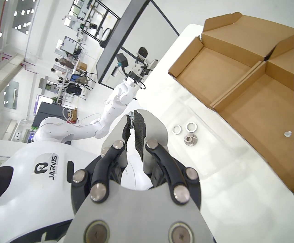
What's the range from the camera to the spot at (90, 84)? The distance between the lens and the spot at (90, 84) is 405.2 centimeters.
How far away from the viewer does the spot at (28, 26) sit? From the lens, the spot at (28, 26) is about 374.1 centimeters away.
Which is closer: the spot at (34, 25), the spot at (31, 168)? Of the two, the spot at (34, 25) and the spot at (31, 168), the one nearest the camera is the spot at (31, 168).
